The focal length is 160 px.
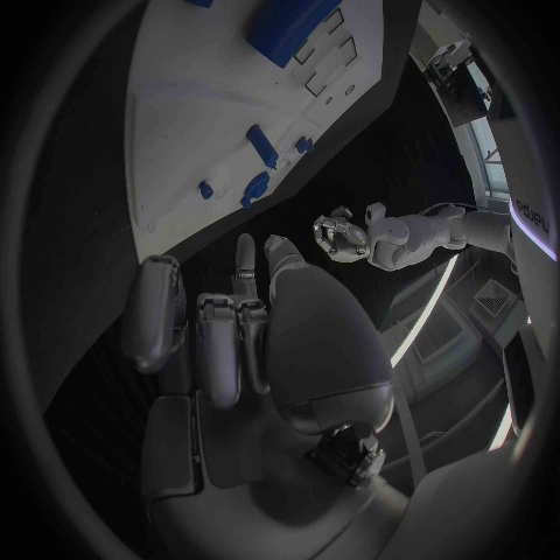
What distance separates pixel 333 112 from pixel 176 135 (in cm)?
30.2

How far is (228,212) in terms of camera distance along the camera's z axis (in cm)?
34.2

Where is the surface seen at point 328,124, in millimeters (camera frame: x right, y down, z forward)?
(116, -275, 274)

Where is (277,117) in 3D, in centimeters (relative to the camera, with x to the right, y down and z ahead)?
(0.2, -16.1, 15.6)

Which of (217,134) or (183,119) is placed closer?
(183,119)

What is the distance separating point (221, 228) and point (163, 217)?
251 mm

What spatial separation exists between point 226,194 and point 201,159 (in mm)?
139

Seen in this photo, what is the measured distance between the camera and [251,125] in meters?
0.137

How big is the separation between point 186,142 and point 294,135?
21.1 centimetres

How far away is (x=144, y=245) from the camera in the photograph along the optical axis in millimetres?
172

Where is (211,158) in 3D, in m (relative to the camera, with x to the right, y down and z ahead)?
(-0.066, -0.100, 0.137)

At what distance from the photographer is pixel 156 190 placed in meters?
0.111

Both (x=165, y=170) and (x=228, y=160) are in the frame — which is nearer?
(x=165, y=170)

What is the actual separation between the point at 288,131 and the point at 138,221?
23.5 centimetres

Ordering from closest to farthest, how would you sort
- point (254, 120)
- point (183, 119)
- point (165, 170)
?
1. point (183, 119)
2. point (165, 170)
3. point (254, 120)

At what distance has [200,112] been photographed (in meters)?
0.084

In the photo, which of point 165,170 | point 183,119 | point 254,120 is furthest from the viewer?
point 254,120

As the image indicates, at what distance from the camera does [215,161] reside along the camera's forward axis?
146mm

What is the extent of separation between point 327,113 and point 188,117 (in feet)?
0.889

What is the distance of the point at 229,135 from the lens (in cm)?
12.8

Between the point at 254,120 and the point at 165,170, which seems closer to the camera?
the point at 165,170

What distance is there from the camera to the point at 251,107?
0.115 m

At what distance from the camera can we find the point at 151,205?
11.8 cm
